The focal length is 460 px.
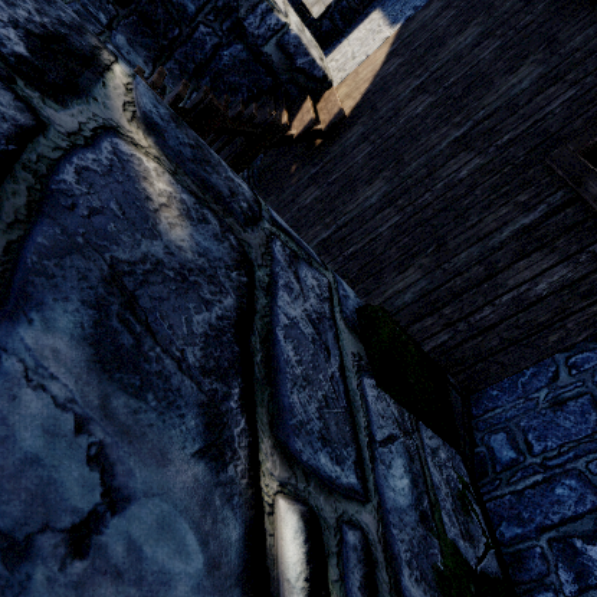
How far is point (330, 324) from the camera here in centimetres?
179

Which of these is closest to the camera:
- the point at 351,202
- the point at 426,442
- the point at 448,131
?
the point at 426,442

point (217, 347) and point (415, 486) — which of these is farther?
point (415, 486)

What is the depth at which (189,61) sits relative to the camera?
7001 millimetres

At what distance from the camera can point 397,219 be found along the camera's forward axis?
409 cm

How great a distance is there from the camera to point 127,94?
151 cm

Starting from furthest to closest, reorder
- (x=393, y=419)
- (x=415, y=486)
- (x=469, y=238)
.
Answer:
1. (x=469, y=238)
2. (x=393, y=419)
3. (x=415, y=486)

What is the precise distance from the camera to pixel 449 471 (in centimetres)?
194

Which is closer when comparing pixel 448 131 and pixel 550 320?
pixel 550 320

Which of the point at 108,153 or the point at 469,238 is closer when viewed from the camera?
the point at 108,153

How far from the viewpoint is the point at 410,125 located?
494 cm

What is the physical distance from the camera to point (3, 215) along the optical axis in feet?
2.77

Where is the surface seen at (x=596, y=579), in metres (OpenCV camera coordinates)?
(1.17, 1.10, 1.67)

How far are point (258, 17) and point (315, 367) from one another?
6421mm

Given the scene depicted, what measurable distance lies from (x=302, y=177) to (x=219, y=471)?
18.2 feet

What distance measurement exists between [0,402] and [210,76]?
7.37 metres

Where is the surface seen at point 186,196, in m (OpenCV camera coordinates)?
(-0.34, -0.30, 1.44)

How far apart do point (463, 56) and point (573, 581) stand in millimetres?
4933

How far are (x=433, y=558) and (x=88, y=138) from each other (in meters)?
1.55

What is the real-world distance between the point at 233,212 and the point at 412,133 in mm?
3700

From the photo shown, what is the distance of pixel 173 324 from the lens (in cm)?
104

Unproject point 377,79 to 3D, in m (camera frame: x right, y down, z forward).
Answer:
(1.02, -2.76, 6.30)

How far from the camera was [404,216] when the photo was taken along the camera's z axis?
159 inches
